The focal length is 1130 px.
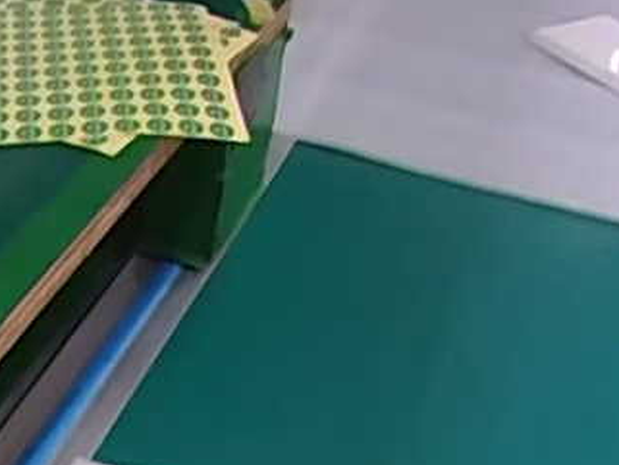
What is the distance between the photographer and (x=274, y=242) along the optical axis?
57.1 cm

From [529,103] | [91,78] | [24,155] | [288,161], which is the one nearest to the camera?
[24,155]

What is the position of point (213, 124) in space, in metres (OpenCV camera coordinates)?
(-0.037, -0.041, 0.426)

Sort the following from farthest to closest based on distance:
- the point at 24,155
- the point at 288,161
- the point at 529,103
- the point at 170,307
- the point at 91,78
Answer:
the point at 529,103
the point at 288,161
the point at 170,307
the point at 91,78
the point at 24,155

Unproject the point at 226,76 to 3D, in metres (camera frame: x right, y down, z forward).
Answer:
(-0.034, -0.064, 0.459)

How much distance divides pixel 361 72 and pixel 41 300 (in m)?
0.420

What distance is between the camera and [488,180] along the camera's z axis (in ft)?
2.052

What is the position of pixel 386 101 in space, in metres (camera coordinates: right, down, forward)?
(0.047, -0.081, 0.698)

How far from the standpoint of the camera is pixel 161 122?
0.421 metres

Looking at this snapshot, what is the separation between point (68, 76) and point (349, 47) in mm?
336

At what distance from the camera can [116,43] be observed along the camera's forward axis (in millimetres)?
472

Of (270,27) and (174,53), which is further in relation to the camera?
(270,27)

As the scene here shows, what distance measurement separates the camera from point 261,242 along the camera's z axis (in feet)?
1.868

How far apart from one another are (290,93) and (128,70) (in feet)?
0.795

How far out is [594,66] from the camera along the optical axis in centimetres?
75.2

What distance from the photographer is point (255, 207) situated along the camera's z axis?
0.585 m

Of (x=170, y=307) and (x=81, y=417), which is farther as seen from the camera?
(x=170, y=307)

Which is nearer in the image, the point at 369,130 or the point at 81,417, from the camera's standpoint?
the point at 81,417

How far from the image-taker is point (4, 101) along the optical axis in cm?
42.5

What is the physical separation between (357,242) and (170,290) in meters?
0.105

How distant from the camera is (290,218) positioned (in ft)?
1.887

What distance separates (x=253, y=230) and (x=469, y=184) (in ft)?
0.419

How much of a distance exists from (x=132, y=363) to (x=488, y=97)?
0.332 meters
